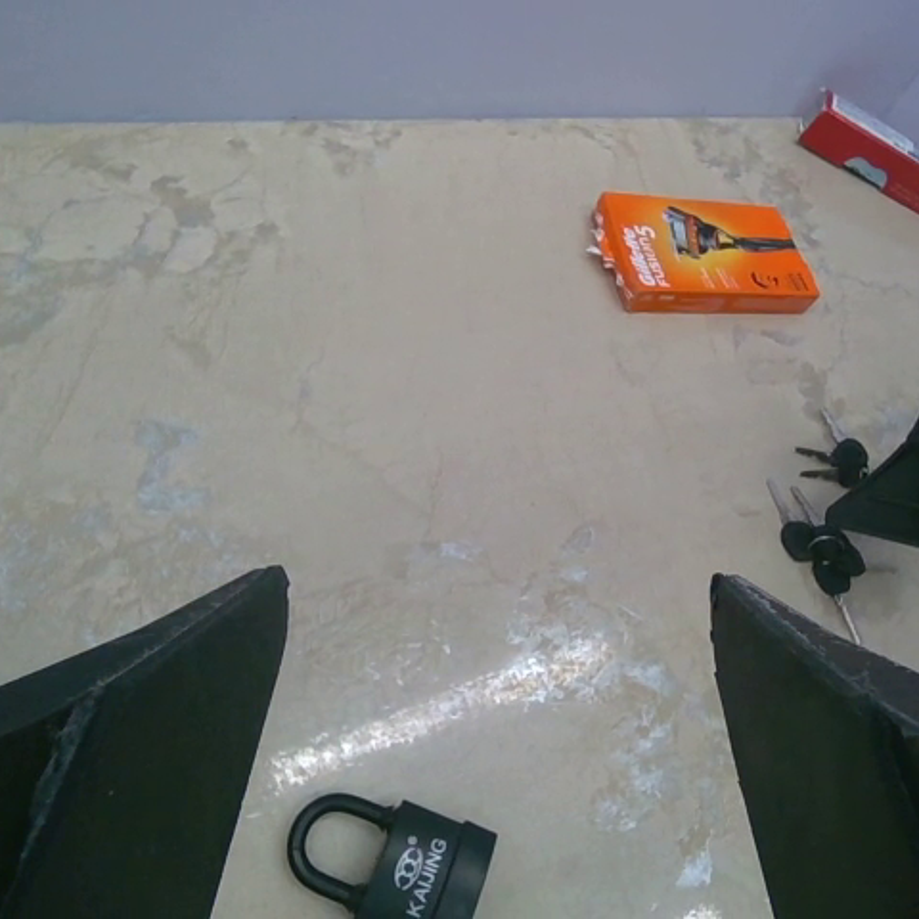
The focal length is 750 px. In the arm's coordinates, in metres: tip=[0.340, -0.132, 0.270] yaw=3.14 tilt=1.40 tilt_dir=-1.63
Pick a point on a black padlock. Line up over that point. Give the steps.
Black padlock: at (429, 875)
Going straight down, the gripper lands at: (363, 782)
Error right in the image ≈ 0.030 m
Error up in the image ≈ -0.041 m
Image right, in the arm's axes = (cos(yaw), sin(yaw)) = (cos(3.14), sin(3.14)) = (-1.000, 0.002)
Image up, in the arm's axes = (-sin(yaw), cos(yaw)) = (-0.002, -1.000)
Move = error right × image right + error up × image up = 0.030 × (-1.000, 0.002) + (-0.041) × (-0.002, -1.000) = (-0.030, 0.041) m
Goal = tip + move = (0.340, -0.132) + (-0.030, 0.041) = (0.310, -0.091) m
Length of the move = √((-0.030)² + 0.041²) = 0.051 m
Lined up already (within 0.02 m)? 0.051 ≥ 0.02, so no
